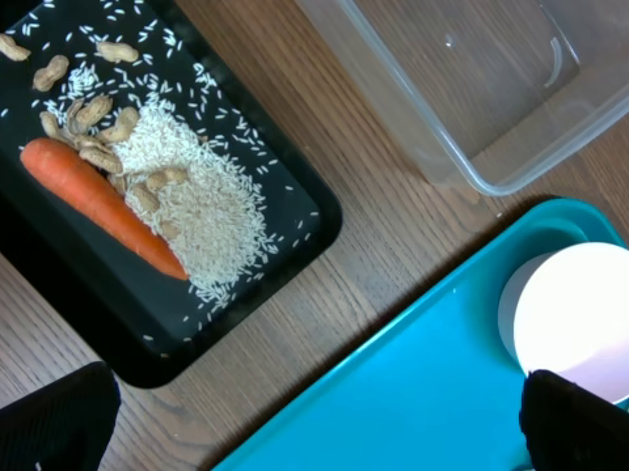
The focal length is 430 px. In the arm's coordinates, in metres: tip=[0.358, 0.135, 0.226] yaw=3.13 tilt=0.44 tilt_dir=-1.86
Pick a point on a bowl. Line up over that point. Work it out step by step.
Bowl: at (589, 321)
Going straight down, the gripper lands at: (280, 270)
Offset right in the picture ~ 0.241 m
Offset up in the picture ~ -0.040 m
Picture right, in the arm's axes = (cos(yaw), sin(yaw)) = (cos(3.13), sin(3.13)) = (-1.000, 0.012)
Picture up, in the arm's axes = (-sin(yaw), cos(yaw)) = (-0.012, -1.000)
Move = offset right * picture right + offset up * picture up = 0.241 * (-1.000, 0.012) + (-0.040) * (-0.012, -1.000) = (-0.241, 0.043) m
Target = tip + move = (0.358, 0.135) + (-0.241, 0.043) = (0.117, 0.178) m
Distance to move = sqrt((-0.241)**2 + 0.043**2) = 0.245 m
Lined up already (within 0.02 m)? 0.245 >= 0.02, so no
